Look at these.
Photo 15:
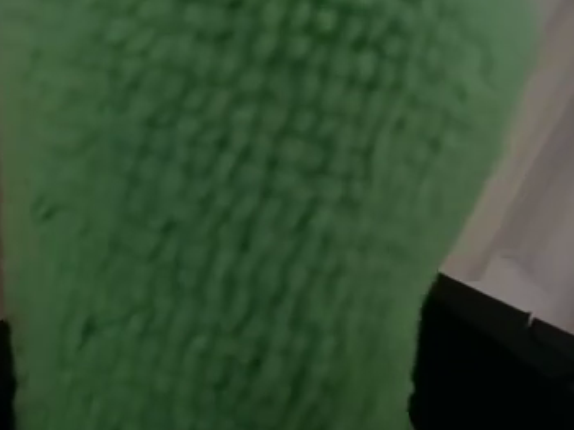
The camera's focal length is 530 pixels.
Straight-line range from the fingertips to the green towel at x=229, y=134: 57 millimeters.
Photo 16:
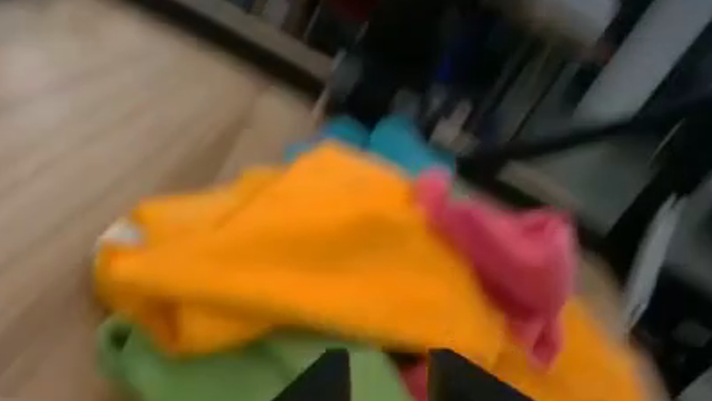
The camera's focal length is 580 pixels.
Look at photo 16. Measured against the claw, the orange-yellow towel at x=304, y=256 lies left.
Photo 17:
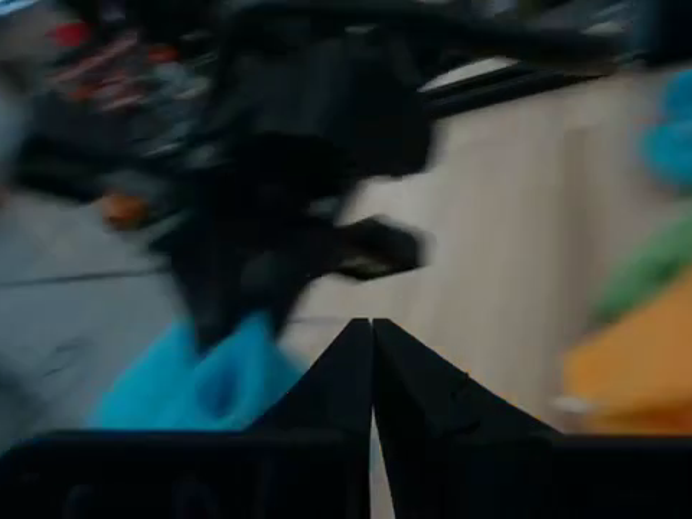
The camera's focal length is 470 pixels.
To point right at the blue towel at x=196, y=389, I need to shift 61 millimeters to the left and 45 millimeters down.
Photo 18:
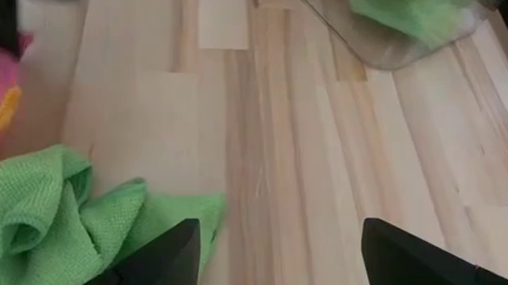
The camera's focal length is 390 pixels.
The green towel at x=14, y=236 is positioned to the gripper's left.
